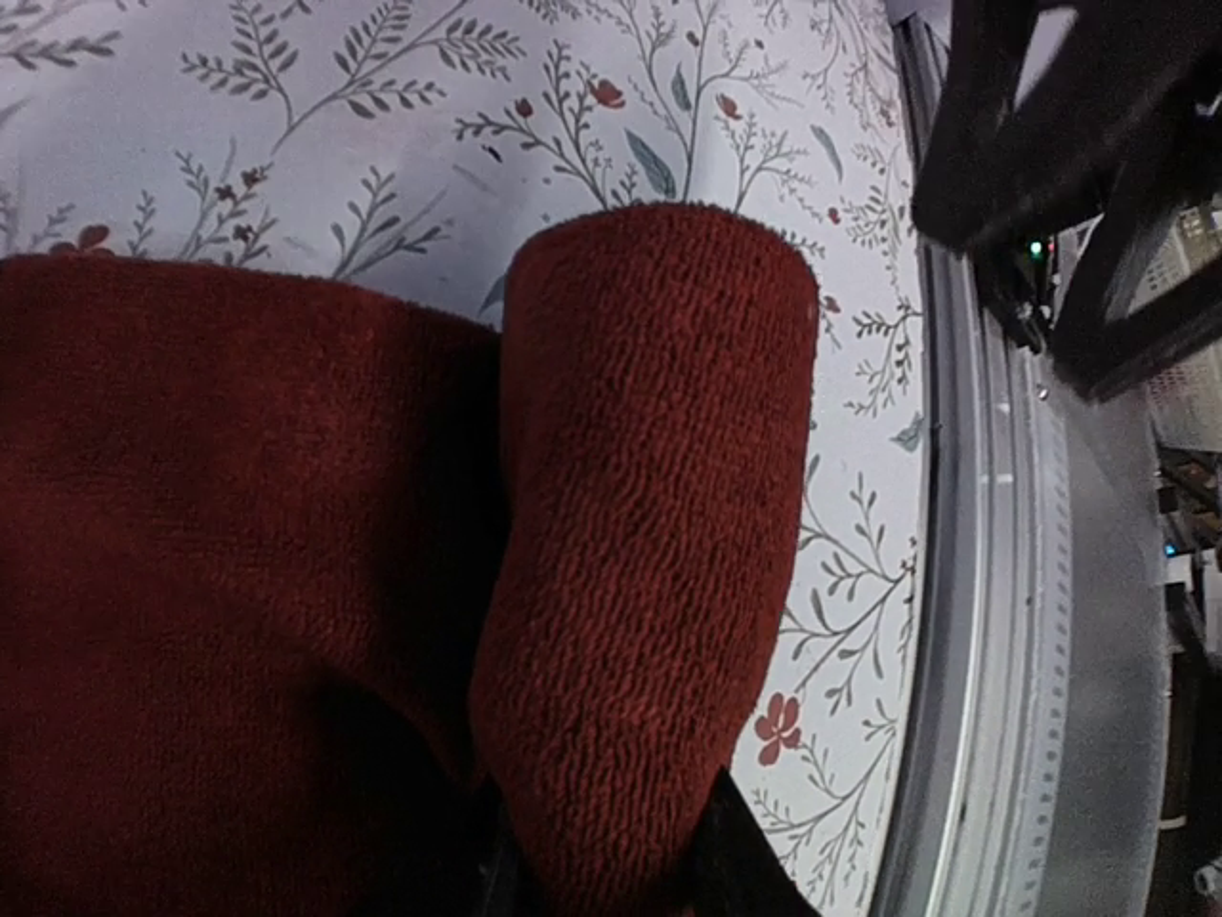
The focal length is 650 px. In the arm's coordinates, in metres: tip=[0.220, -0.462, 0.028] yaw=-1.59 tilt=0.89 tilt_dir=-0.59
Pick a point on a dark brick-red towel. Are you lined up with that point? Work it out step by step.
Dark brick-red towel: at (277, 501)
Spot straight below the gripper: (607, 778)
Offset right in the image ≈ -0.051 m
Offset up in the image ≈ 0.040 m
Image right, in the arm's axes = (cos(yaw), sin(yaw)) = (cos(-1.59), sin(-1.59)) = (-0.019, -1.000)
Image up, in the arm's axes = (-sin(yaw), cos(yaw)) = (1.000, -0.019)
Move = offset right * image right + offset up * image up = -0.051 * (-0.019, -1.000) + 0.040 * (1.000, -0.019) = (0.041, 0.050) m
New position = tip + move = (0.220, -0.462) + (0.041, 0.050) = (0.261, -0.412) m
Length of the move = sqrt(0.041^2 + 0.050^2) = 0.065 m
Lined up (within 0.02 m)? 0.065 >= 0.02, so no
